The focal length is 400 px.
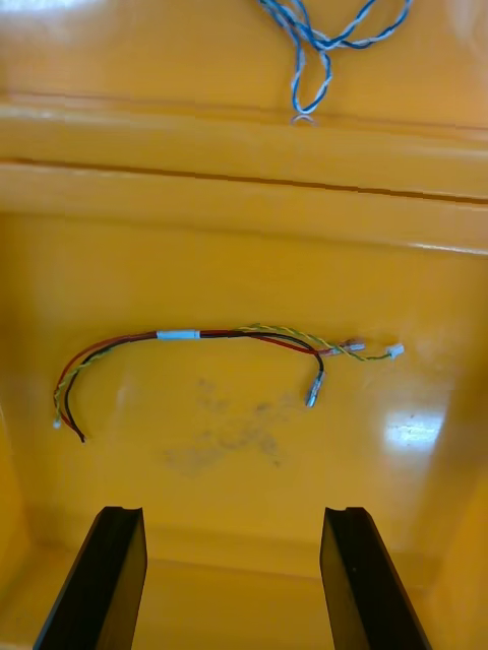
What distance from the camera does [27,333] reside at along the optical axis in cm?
21.9

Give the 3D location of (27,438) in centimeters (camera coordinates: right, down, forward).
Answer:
(-13.3, 7.3, 25.5)

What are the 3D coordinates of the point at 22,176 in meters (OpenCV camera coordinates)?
(-0.063, -0.044, 0.118)

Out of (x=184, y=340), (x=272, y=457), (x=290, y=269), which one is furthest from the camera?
(x=272, y=457)

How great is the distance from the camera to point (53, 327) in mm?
216

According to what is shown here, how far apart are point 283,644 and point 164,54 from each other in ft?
1.110

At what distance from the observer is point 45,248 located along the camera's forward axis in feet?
0.643

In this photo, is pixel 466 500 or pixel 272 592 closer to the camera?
pixel 466 500

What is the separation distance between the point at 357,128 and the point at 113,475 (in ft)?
0.800

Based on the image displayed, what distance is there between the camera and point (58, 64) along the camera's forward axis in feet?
0.525

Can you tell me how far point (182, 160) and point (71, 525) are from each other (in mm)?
283

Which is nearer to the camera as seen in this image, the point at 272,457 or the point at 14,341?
the point at 14,341

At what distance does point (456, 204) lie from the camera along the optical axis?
0.112m

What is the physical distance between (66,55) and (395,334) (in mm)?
191

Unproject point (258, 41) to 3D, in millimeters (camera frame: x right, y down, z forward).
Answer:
(9, -108, 151)

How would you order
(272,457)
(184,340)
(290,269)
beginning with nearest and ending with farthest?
(290,269), (184,340), (272,457)

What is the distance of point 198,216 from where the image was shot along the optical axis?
12.0cm

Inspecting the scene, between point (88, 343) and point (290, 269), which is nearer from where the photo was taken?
point (290, 269)

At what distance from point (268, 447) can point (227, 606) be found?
0.131m

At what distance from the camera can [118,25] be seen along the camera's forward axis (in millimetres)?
152

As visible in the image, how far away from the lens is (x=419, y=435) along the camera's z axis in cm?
22.9

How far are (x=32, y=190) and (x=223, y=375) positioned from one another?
13.3 cm

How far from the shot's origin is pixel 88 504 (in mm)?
279
